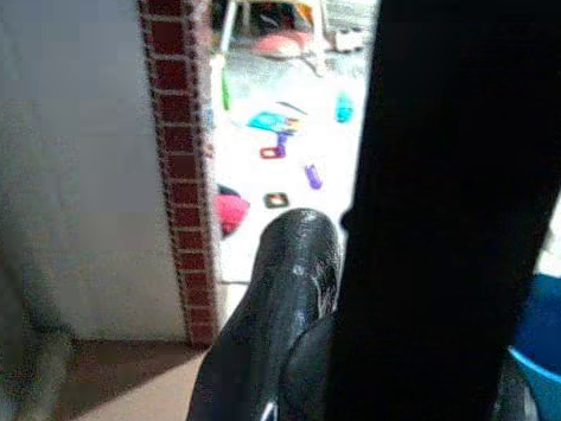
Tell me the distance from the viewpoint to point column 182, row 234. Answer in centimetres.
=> ~83.2 centimetres
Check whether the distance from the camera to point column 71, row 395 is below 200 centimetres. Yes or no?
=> yes
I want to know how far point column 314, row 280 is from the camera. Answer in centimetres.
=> ~7.9 centimetres
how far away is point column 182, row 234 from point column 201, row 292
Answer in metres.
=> ~0.141 metres
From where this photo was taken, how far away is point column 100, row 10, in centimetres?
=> ~61.5 centimetres
